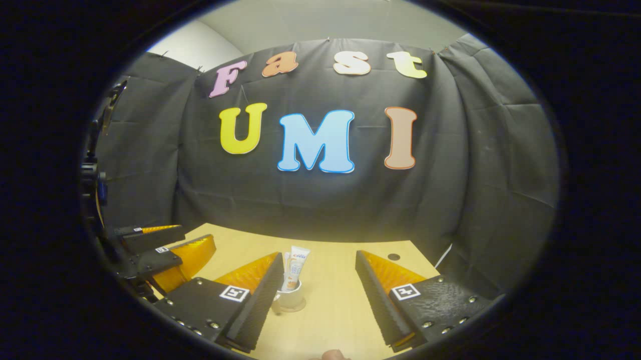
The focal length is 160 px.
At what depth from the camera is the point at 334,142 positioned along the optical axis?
2.215 feet

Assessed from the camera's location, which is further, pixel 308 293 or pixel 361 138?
pixel 361 138

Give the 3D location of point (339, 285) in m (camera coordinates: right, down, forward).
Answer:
(0.057, 0.356, 0.406)

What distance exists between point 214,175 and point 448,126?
4.262 feet

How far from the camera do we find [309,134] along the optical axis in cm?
69.6

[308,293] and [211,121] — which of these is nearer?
[308,293]

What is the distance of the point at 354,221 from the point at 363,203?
103 millimetres

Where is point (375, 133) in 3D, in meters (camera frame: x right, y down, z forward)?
(0.234, -0.254, 0.638)

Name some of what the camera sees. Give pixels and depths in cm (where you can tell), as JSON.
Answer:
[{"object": "white toothpaste", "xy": [297, 267], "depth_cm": 30.3}, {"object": "round flat coaster", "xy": [296, 309]}]

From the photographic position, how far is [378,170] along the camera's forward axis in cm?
64.8

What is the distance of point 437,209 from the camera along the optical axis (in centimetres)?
60.5

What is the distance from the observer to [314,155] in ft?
2.300

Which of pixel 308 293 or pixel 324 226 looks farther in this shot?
pixel 324 226

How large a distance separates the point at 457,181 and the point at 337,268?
0.704 meters

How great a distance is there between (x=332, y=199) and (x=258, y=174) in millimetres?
393

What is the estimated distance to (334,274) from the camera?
46.7 centimetres

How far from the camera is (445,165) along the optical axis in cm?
57.9

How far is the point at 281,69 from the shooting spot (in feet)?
2.250
